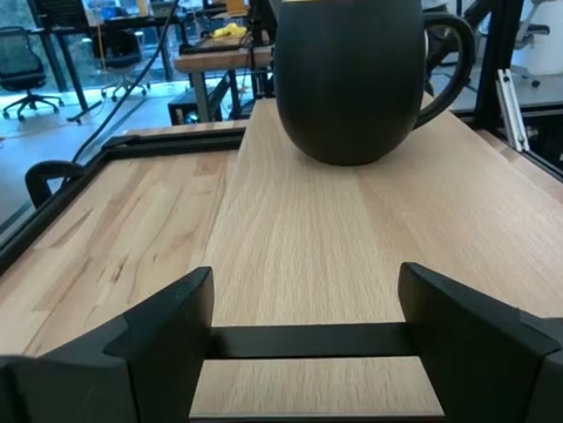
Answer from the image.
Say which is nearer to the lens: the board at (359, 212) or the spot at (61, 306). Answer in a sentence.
Comparing the board at (359, 212) and the spot at (61, 306), the smaller distance from the camera belongs to the board at (359, 212).
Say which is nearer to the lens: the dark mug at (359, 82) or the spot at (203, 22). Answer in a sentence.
Comparing the dark mug at (359, 82) and the spot at (203, 22), the smaller distance from the camera belongs to the dark mug at (359, 82).
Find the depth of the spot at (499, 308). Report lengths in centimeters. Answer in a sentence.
The spot at (499, 308) is at a depth of 7.6 cm.
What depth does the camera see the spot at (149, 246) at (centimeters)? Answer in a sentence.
The range from the camera to the spot at (149, 246) is 47.3 cm.
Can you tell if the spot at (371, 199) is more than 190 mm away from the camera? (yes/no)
Yes.
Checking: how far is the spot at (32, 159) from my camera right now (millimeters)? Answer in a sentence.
Looking through the camera, the spot at (32, 159) is about 3252 mm away.
